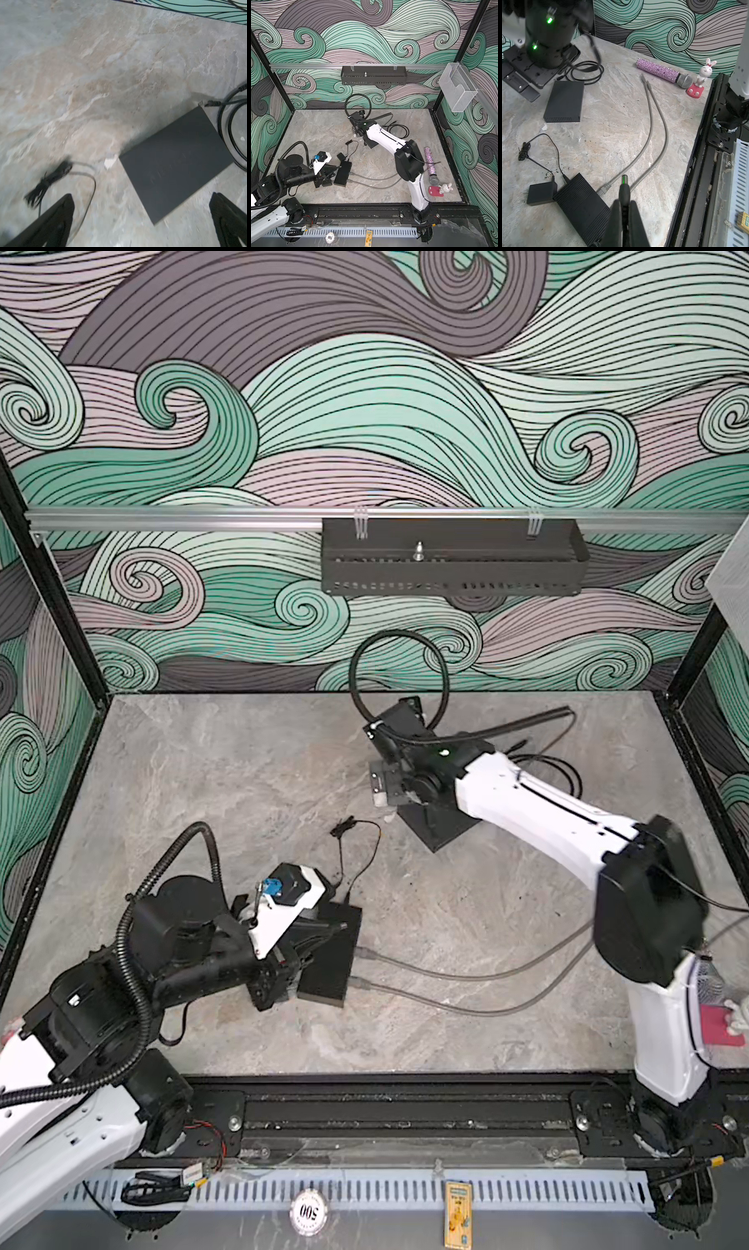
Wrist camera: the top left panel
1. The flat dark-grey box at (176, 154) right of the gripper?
yes
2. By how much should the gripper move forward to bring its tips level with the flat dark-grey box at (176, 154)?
Around 4.5 inches forward.
